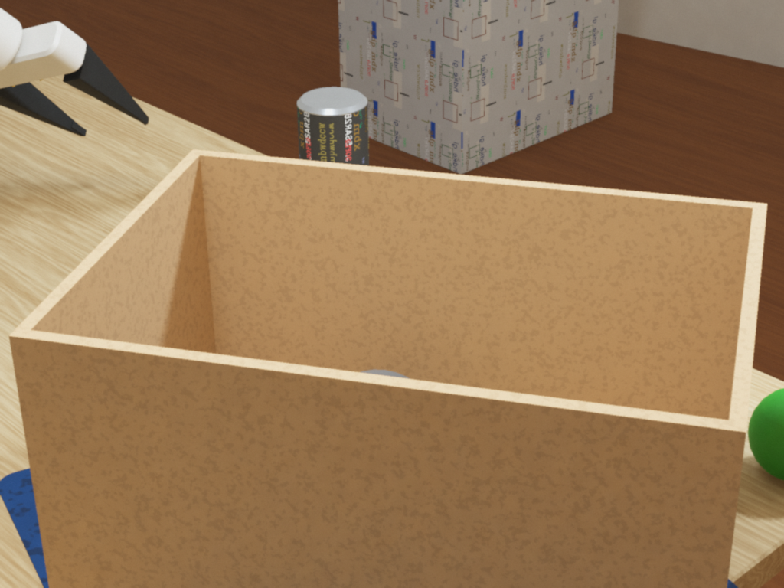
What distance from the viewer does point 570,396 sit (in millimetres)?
989

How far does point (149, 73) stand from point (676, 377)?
298.7 centimetres

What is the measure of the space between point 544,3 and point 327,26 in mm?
1072

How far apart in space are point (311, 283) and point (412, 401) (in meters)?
0.30

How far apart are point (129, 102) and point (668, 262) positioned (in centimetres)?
60.4

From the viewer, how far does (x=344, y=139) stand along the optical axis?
1.33 m

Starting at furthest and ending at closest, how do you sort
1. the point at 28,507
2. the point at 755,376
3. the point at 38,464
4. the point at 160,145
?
the point at 160,145 > the point at 755,376 > the point at 28,507 > the point at 38,464

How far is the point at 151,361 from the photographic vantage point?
0.75 metres

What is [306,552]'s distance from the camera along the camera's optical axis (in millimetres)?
781

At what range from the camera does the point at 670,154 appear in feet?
10.68

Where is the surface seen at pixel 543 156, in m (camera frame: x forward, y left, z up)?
(3.252, -0.341, 0.308)

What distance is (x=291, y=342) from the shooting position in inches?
40.47

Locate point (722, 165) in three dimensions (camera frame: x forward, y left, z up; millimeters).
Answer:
(3194, -728, 283)

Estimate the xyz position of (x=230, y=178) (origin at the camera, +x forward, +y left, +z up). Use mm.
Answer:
(978, 109, 78)

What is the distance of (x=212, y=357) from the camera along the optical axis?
2.433 ft

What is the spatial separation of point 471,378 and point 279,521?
263 mm

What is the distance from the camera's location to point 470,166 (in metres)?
3.17

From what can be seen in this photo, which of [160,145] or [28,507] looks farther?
[160,145]

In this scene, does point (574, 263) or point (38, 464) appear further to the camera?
point (574, 263)

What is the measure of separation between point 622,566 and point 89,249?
29.84 inches

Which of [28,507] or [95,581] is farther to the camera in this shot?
[28,507]

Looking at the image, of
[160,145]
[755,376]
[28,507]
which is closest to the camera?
[28,507]

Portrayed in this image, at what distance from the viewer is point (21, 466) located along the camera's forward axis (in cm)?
104.3
